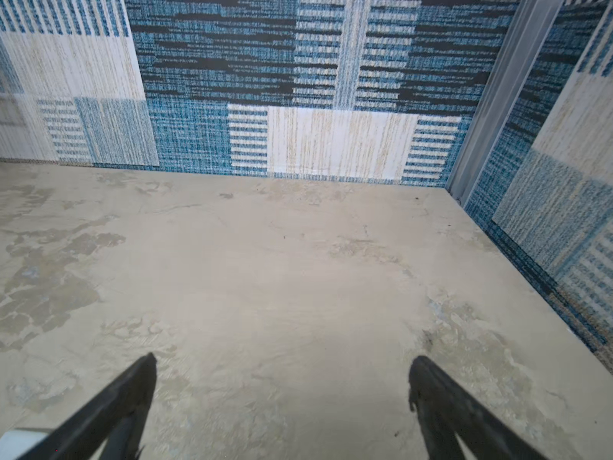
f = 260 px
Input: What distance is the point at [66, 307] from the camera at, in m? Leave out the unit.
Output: 0.221
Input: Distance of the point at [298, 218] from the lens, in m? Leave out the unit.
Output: 0.369
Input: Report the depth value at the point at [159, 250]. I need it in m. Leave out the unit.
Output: 0.290
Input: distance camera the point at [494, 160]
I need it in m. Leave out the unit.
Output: 0.436
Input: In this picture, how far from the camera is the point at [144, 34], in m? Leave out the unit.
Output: 0.374
